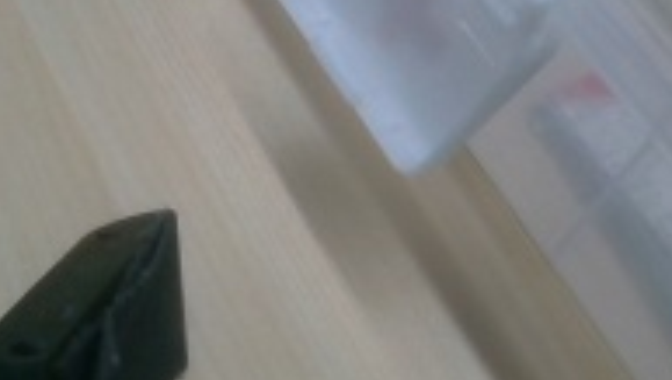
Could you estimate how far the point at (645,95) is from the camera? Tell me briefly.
0.248 meters or so.
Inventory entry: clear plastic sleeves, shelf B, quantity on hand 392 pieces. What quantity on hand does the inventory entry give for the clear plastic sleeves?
The entry gives a quantity of 392 pieces.
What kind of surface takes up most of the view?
It is a light surface with a wood-like grain.
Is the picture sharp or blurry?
Blurry
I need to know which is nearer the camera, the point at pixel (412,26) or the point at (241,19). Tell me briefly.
The point at pixel (412,26), I think.
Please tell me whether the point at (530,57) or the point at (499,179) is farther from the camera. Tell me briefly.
Probably the point at (499,179).
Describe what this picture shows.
A blurry close view shows a pale wood-grain surface with a dark gripper part at the lower left, a translucent whitish object at the top, and a light tiled area at the right.
